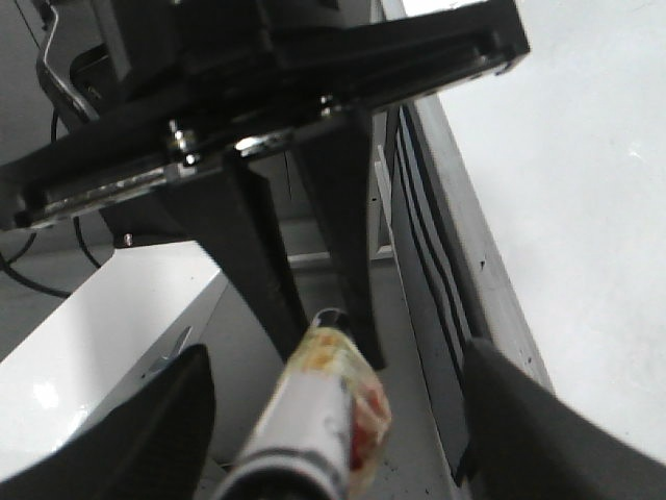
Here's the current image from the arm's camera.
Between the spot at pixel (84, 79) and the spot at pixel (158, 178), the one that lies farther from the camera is the spot at pixel (84, 79).
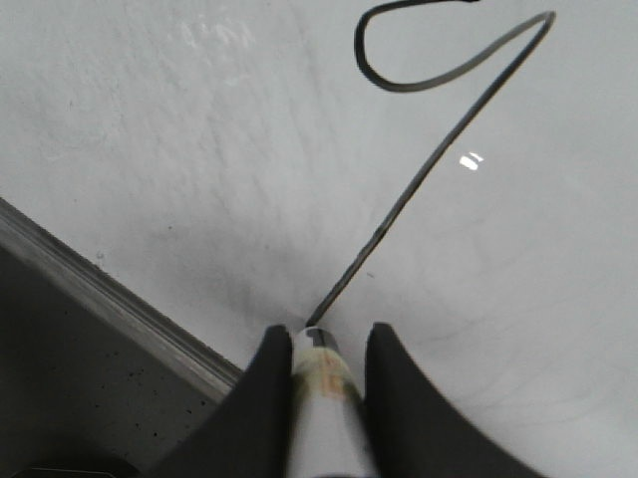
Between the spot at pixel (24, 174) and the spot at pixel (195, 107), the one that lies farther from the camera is the spot at pixel (24, 174).
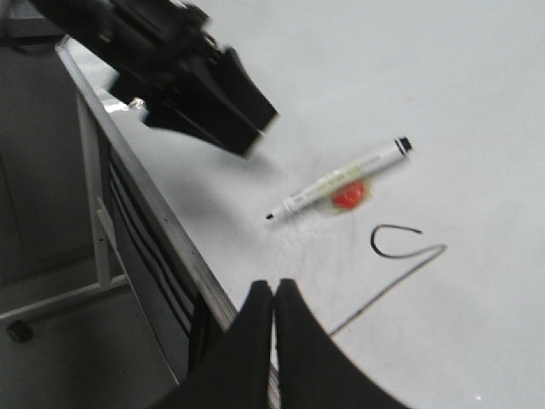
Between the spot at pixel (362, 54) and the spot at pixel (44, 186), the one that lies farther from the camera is the spot at pixel (44, 186).
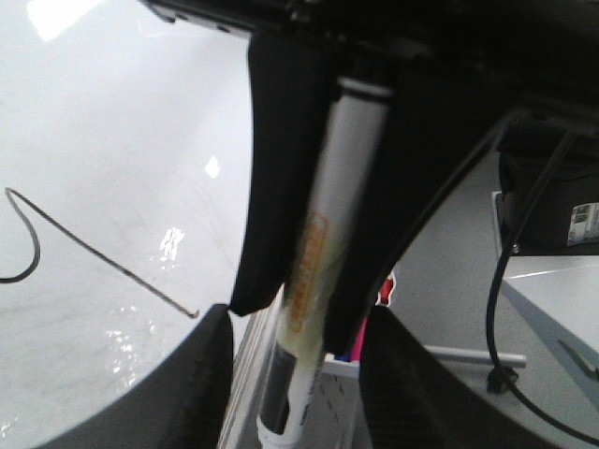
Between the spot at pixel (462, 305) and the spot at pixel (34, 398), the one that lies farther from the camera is the spot at pixel (462, 305).
